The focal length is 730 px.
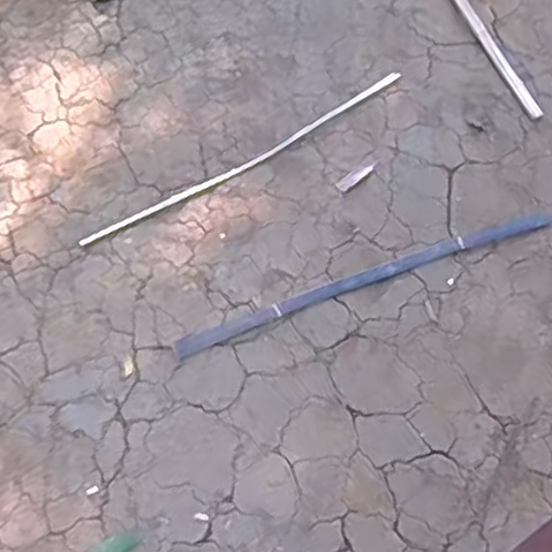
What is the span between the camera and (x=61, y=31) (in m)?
1.927

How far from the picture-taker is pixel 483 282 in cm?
159.5

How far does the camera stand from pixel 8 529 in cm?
138.5

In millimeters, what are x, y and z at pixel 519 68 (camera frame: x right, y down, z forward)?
(626, -534, 1836)

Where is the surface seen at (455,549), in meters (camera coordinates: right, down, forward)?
(0.337, 0.511, 1.348)

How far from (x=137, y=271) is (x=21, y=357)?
0.302 meters

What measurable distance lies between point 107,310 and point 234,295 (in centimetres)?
27.6

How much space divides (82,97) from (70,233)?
1.239 ft

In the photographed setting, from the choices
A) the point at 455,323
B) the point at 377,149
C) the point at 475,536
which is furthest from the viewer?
the point at 377,149

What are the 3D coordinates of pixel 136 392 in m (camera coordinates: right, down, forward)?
(-0.284, 0.238, 1.502)

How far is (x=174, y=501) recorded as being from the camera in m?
1.411

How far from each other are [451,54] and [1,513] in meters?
1.498

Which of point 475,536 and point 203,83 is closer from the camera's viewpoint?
point 475,536

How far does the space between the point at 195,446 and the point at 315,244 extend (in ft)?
1.680

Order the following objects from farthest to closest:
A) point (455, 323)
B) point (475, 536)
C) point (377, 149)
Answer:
point (377, 149) → point (455, 323) → point (475, 536)

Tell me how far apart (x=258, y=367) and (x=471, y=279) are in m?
0.511

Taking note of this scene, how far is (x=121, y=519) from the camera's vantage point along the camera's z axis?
55.14 inches

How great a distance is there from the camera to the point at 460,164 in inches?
67.67

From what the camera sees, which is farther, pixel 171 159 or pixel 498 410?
pixel 171 159

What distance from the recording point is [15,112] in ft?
6.009

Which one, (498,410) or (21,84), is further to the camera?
(21,84)

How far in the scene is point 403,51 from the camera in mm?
1899

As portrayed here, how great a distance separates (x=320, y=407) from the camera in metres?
1.491
